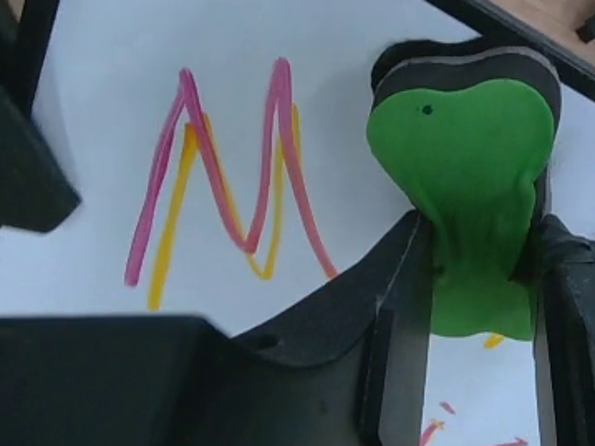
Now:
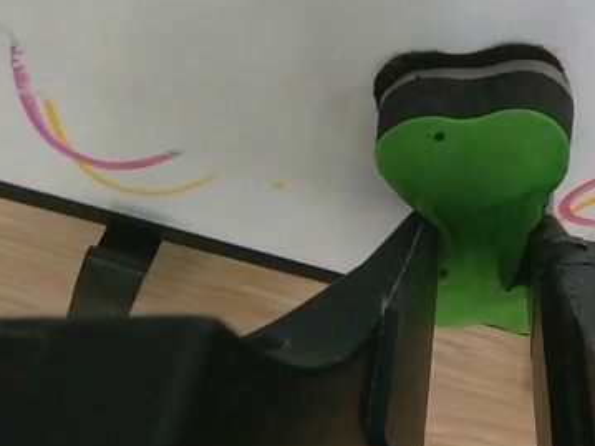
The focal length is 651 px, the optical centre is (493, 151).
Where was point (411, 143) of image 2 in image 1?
moved
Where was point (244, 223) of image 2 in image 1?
hidden
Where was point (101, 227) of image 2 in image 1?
hidden
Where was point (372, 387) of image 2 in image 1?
on the gripper
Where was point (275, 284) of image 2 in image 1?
out of view
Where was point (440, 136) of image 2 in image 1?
moved
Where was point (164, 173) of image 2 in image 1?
hidden
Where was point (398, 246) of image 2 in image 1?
on the gripper
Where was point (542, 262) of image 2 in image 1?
on the gripper
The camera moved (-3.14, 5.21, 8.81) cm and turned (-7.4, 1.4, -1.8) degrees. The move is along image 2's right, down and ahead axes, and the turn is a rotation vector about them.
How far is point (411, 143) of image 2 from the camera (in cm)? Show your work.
Match in image 1: it moved, so can't triangulate
Depth: about 11.7 cm
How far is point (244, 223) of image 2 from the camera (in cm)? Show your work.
Match in image 1: hidden, so can't triangulate
Depth: about 15.4 cm
